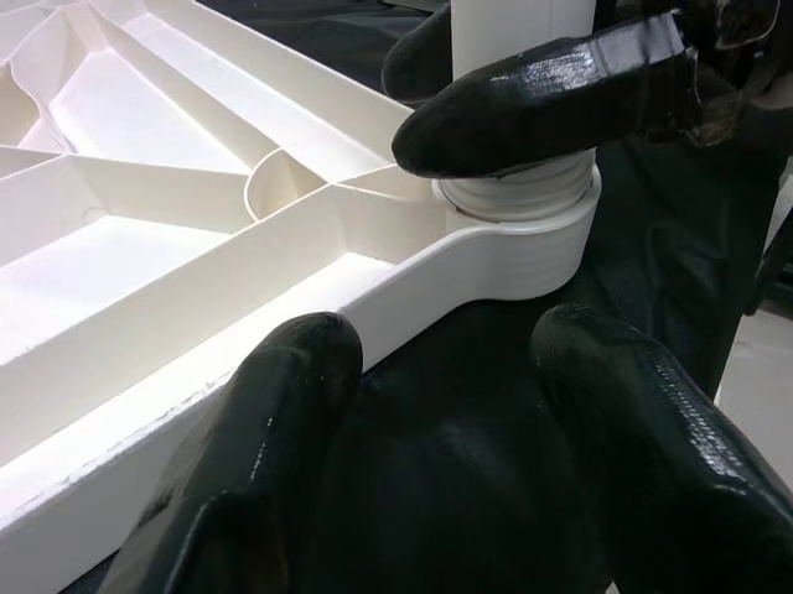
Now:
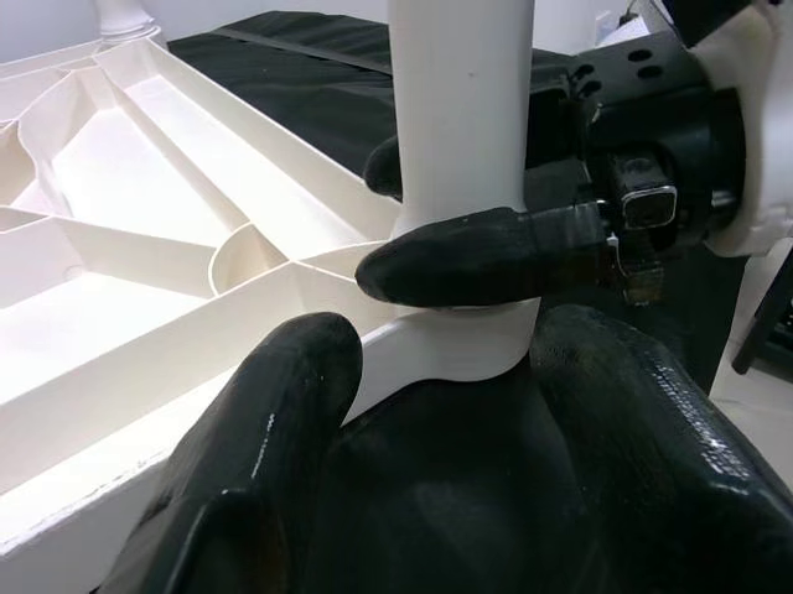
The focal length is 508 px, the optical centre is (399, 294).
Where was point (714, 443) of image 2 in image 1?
on the gripper
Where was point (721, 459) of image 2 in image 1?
on the gripper
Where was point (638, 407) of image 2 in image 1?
on the gripper
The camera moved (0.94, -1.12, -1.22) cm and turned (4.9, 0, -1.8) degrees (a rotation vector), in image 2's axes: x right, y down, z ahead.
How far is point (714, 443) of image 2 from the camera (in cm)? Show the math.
In image 1: it moves with the camera, so can't triangulate
Depth by eye: about 5.8 cm
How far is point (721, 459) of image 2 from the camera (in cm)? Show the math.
In image 1: it moves with the camera, so can't triangulate
Depth by eye: about 5.6 cm
